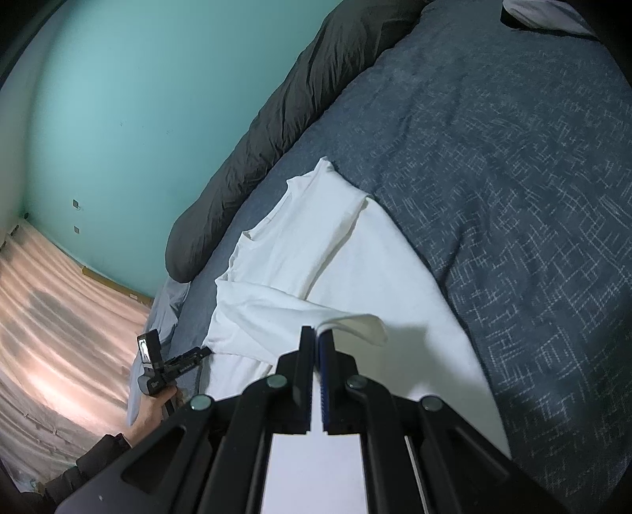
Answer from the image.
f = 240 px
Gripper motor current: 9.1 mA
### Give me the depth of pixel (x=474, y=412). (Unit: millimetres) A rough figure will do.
Approx. 92mm.

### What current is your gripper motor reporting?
My gripper motor is reporting a current of 9.1 mA.

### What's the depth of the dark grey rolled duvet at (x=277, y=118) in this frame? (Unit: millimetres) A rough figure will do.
Approx. 752mm.

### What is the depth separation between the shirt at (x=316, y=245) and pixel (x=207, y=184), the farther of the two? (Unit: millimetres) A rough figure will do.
Approx. 755mm.

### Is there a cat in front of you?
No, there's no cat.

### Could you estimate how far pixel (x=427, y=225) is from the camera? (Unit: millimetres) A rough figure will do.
Approx. 189mm.

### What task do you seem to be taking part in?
Folding a garment on a bed.

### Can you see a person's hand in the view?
Yes, a hand is visible on the left side, holding a black device.

